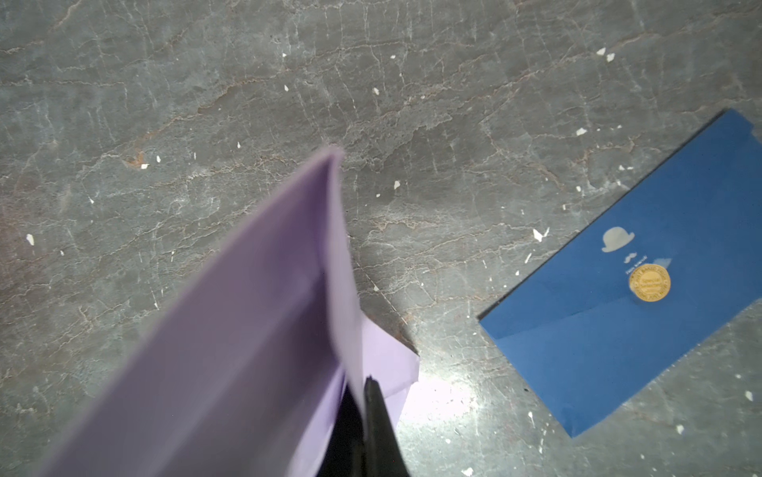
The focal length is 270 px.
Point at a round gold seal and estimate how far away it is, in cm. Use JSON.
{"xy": [649, 280], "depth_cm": 19.2}
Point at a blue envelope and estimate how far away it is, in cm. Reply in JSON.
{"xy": [588, 342], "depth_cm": 19.7}
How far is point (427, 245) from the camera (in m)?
0.205
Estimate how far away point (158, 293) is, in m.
0.225
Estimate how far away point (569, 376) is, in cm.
19.9
